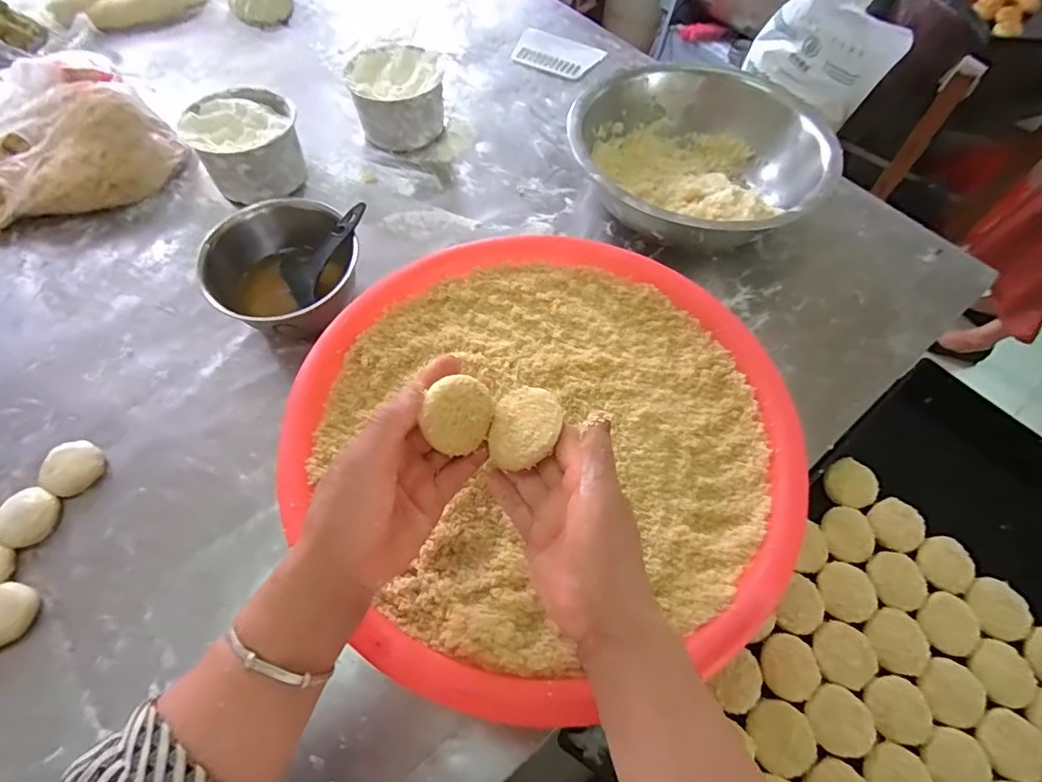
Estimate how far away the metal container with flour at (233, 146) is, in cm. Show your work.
Opposite edges: (180, 137), (298, 138)
True size ≈ 17.0 cm
Size in the image = √((298 − 180)² + (138 − 137)²) = 118 px
Focal length ≈ 520 px
Depth = focal length × true size / size in the image = 520 × 17.0 / 118 = 74.9 cm
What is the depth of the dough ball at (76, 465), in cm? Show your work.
Opposite edges: (39, 469), (106, 469)
True size ≈ 7.1 cm
Size in the image = 106 − 39 = 67 px
Depth = focal length × true size / size in the image = 520 × 7.1 / 67 = 55.1 cm
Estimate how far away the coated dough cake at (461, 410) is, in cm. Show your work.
Opposite edges: (457, 374), (457, 457)
True size ≈ 6.1 cm
Size in the image = 457 − 374 = 83 px
Depth = focal length × true size / size in the image = 520 × 6.1 / 83 = 38.2 cm
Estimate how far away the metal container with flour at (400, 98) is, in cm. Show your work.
Opposite edges: (395, 43), (395, 152)
True size ≈ 17.2 cm
Size in the image = 152 − 43 = 109 px
Depth = focal length × true size / size in the image = 520 × 17.2 / 109 = 82.1 cm
